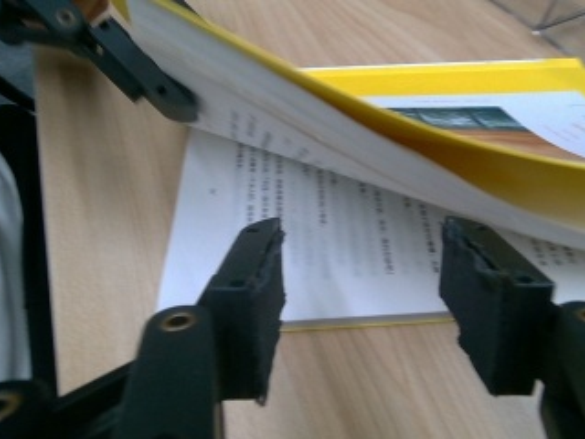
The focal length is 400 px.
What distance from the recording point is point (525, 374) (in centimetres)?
7.1

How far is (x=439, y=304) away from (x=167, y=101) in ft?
0.434

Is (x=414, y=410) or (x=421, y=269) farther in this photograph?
(x=421, y=269)

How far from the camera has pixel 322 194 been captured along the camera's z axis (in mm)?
197

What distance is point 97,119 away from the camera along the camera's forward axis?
0.237m

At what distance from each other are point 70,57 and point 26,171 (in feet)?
0.304

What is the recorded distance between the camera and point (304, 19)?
0.906 ft

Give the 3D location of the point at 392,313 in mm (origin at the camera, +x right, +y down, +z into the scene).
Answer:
(42, 39, 162)

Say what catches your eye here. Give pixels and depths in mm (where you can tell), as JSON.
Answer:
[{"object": "printed page", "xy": [355, 220], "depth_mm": 188}, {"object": "raised cover", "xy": [509, 138]}]

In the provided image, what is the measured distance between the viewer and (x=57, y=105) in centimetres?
24.6

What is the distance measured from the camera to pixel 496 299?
2.78 inches

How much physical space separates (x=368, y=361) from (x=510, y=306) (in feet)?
0.315

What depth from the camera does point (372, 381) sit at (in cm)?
15.1

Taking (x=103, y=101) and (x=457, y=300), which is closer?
(x=457, y=300)

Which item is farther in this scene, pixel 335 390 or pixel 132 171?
pixel 132 171

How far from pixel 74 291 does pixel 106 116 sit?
0.354ft

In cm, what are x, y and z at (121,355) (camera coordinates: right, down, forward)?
(-6.8, 5.4, 16.5)

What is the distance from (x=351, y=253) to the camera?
0.179 m
